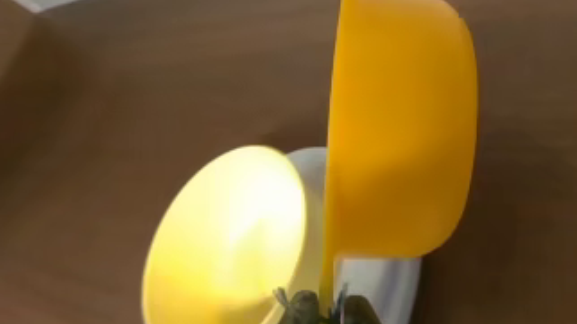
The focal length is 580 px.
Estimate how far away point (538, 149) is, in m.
0.327
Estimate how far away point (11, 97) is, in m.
0.898
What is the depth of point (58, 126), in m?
0.735
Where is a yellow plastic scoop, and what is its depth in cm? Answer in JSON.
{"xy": [402, 108], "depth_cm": 11.0}
